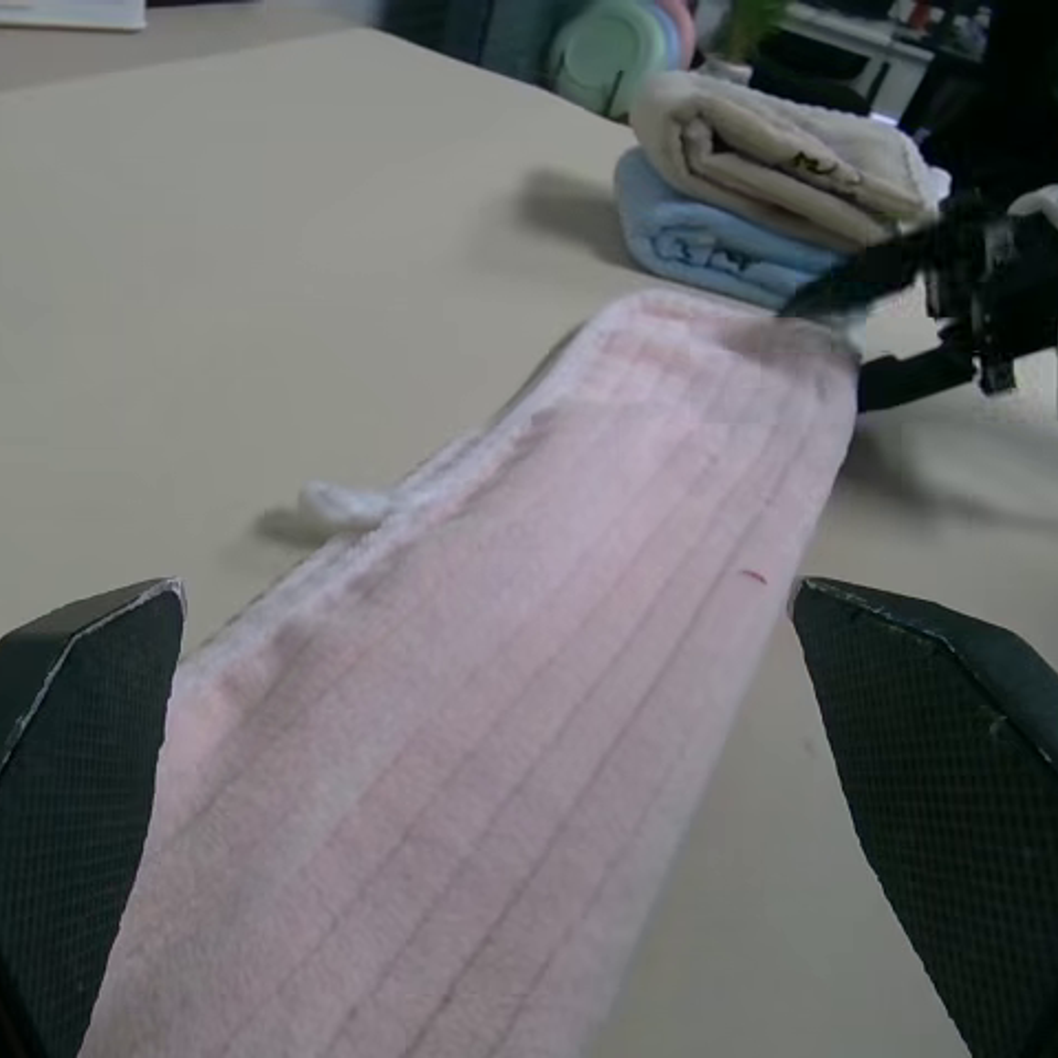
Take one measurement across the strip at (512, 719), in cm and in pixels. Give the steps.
Real size: about 12.0 cm
Edges: (251, 604), (696, 801)
Size in pixels = sqrt((696 - 251)^2 + (801 - 604)^2) = 487 px
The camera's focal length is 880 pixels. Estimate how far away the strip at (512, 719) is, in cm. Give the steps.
Distance from the camera = focal length * real size / size in pixels = 880 * 12.0 / 487 = 21.7 cm
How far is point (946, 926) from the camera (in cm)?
7.3
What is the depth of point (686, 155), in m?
0.460
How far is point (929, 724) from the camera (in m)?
0.076
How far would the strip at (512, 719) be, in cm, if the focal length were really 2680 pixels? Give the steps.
Distance from the camera = focal length * real size / size in pixels = 2680 * 12.0 / 487 = 66.0 cm
